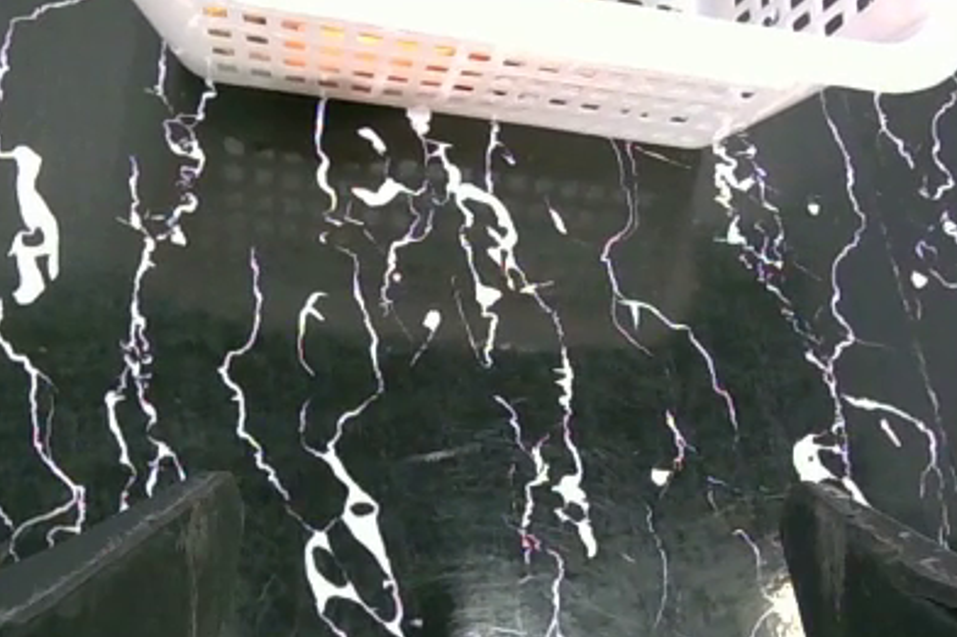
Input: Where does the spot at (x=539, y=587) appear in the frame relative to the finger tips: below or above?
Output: Below.
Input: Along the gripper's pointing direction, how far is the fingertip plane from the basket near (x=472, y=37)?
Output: 0.131 m.
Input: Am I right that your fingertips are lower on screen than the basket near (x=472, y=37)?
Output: Yes.
